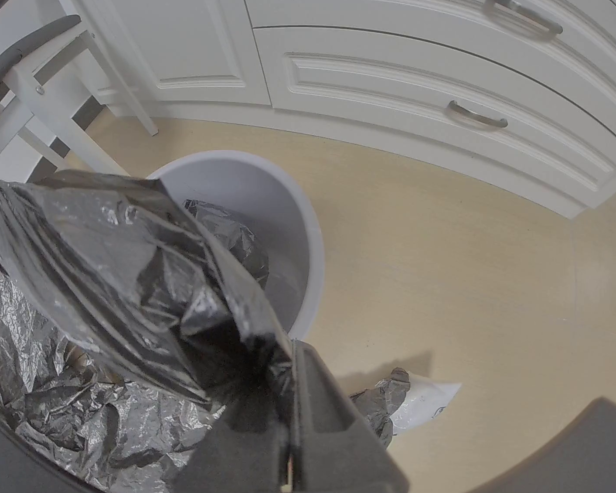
> I want to know how far the point at column 378, row 412 is from the camera.
A) 54.4cm
B) 119.2cm
C) 11.3cm
D) 24.8cm
D
> At what distance from the camera does the point at column 317, row 152 appear?
A) 80.1cm
B) 48.8cm
C) 131.2cm
B
> Which is at less depth: the point at column 219, row 185 or the point at column 450, row 245?
A) the point at column 219, row 185
B) the point at column 450, row 245
A
